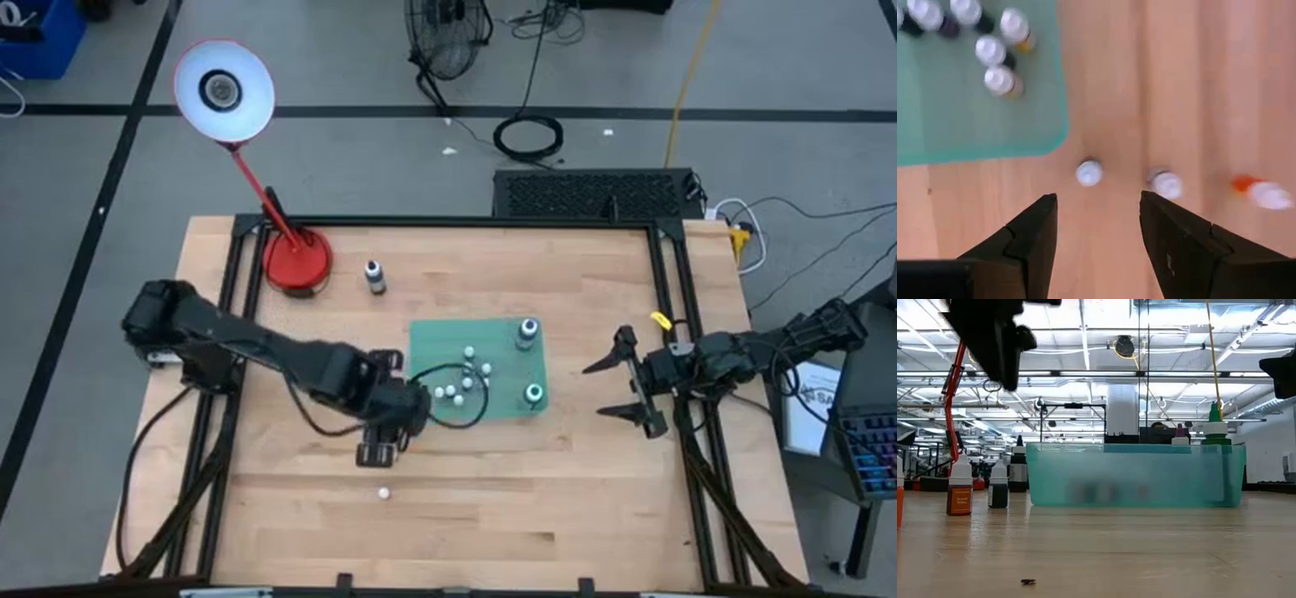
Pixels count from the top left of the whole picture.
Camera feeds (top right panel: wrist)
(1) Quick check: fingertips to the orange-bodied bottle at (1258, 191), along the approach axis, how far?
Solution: 0.074 meters
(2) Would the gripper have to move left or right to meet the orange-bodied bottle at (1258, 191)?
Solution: right
